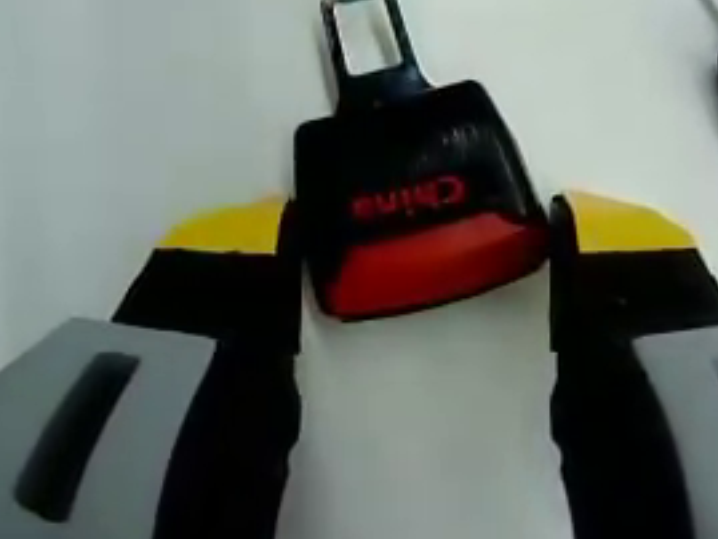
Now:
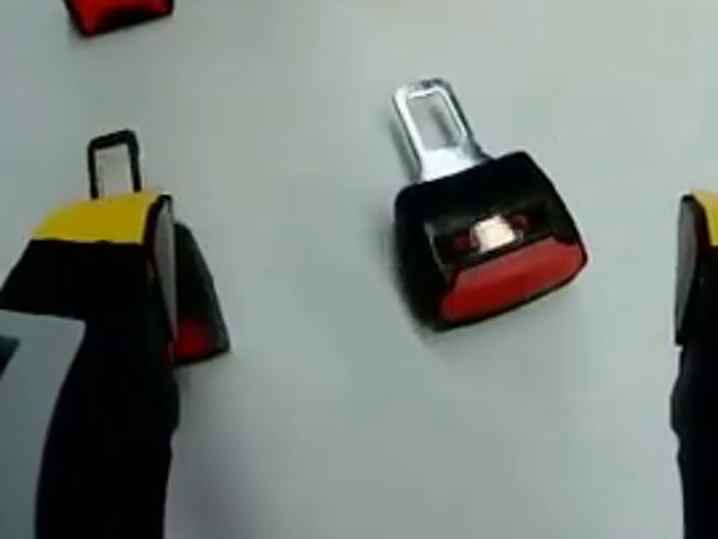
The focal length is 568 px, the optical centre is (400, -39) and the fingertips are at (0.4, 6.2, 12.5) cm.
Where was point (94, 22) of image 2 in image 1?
out of view
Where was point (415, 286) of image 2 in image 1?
out of view
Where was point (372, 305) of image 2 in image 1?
[703, 162]
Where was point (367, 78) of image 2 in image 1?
out of view
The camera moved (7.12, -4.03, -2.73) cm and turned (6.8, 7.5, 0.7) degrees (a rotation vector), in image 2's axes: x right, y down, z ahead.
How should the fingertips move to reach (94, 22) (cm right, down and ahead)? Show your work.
Same point in image 1: out of view, so can't triangulate
Depth by eye ≈ 22.8 cm
Right of the camera ≈ -13.8 cm
Down from the camera ≈ 2.8 cm
From the fingertips = (right, down, depth) - fingertips = (-13.8, 2.8, 22.8) - (0.4, 6.2, 12.5) = (-14.2, -3.4, 10.3) cm
Between the fingers? no
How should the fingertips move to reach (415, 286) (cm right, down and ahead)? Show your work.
Same point in image 1: out of view, so can't triangulate
Depth by eye ≈ 15.2 cm
Right of the camera ≈ 0.4 cm
Down from the camera ≈ 9.9 cm
From the fingertips = (right, down, depth) - fingertips = (0.4, 9.9, 15.2) - (0.4, 6.2, 12.5) = (0.0, 3.7, 2.7) cm
Between the fingers? no
